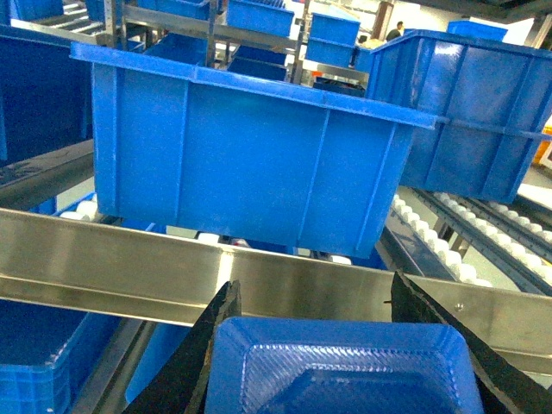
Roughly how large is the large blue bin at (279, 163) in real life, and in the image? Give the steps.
Real size ~ 30.1 cm
Opposite edges: (95, 129), (396, 185)
Size in pixels = sqrt((396 - 95)**2 + (185 - 129)**2) = 306 px
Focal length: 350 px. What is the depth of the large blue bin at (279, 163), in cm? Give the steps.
Distance = focal length * real size / size in pixels = 350 * 30.1 / 306 = 34.4 cm
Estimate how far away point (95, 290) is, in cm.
32.5
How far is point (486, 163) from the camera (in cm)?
78.6
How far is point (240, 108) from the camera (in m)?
0.323
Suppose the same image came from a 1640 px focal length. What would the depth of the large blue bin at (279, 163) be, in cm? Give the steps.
Distance = focal length * real size / size in pixels = 1640 * 30.1 / 306 = 161.3 cm
